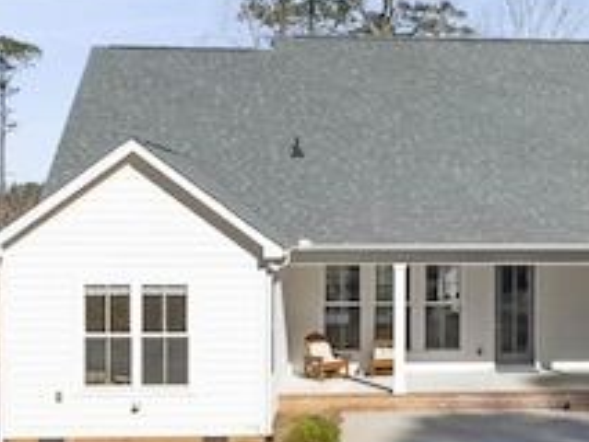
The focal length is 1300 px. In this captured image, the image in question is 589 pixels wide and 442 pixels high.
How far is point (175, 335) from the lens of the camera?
19.9 m

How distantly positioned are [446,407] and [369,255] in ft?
9.55

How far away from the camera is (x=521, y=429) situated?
20079 millimetres

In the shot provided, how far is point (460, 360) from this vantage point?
24.5 metres

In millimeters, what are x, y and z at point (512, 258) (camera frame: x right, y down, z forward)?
(3717, 630, 21996)

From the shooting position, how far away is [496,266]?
24.1 metres

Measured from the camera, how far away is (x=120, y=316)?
19898 millimetres

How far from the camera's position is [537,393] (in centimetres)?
2169

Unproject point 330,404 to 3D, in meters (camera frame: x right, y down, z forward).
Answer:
(0.60, 3.07, 21.81)

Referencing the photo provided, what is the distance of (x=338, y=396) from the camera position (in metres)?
22.0

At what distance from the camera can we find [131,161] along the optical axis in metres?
19.7

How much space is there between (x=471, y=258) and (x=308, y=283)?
3853 mm

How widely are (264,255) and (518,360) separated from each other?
23.3 ft

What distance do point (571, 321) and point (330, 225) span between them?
5144mm

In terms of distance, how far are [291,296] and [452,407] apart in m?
4.30

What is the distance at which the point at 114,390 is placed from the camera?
20.0 meters

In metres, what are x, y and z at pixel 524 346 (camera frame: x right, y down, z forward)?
(4.37, 2.41, 24.53)

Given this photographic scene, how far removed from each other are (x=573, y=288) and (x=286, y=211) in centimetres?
565
